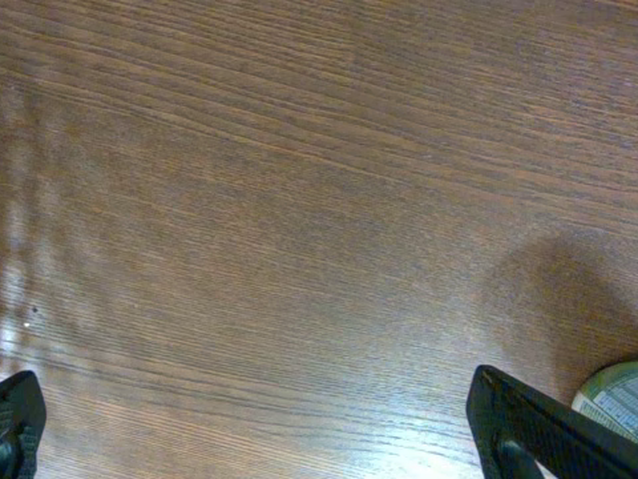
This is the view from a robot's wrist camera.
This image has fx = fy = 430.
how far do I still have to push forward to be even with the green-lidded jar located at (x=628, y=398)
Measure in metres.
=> 0.096 meters
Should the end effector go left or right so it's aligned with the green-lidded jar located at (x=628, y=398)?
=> Right
